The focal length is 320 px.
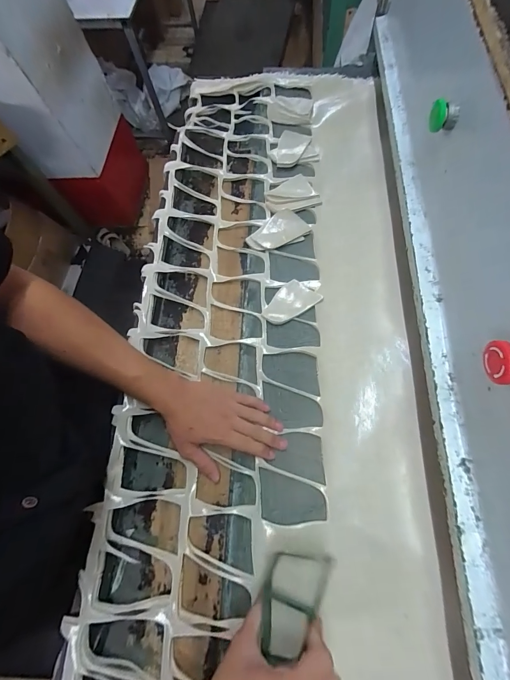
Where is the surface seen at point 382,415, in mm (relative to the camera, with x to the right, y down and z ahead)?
(192, 106, 487)

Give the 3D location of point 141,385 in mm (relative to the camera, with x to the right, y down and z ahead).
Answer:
(-149, 55, 455)

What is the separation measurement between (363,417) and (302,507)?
14.8cm

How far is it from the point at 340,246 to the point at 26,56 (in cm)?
131.2

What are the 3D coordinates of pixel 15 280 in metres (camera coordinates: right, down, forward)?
(-0.262, -0.071, 0.363)

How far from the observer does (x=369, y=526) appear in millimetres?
462

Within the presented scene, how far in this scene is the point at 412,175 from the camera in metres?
0.480

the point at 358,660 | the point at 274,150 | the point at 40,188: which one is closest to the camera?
the point at 358,660

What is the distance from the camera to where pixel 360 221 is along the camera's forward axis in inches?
22.17

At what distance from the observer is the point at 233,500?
0.487 meters

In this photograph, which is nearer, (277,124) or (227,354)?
(227,354)

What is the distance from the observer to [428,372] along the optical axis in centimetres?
41.7

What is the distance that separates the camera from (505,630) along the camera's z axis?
333mm

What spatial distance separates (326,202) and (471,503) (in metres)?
0.515

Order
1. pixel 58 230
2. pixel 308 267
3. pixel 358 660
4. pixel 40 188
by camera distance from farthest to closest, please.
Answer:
pixel 58 230
pixel 40 188
pixel 308 267
pixel 358 660

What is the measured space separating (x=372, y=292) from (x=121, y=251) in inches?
67.06

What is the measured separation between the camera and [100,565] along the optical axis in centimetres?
44.3

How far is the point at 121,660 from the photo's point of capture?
1.451ft

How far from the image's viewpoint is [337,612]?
436 millimetres

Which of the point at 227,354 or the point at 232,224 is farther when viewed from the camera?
the point at 232,224

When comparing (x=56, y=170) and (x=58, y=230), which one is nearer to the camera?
(x=56, y=170)

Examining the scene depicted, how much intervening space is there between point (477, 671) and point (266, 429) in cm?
30.5

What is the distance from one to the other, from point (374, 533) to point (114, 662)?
33.7 cm
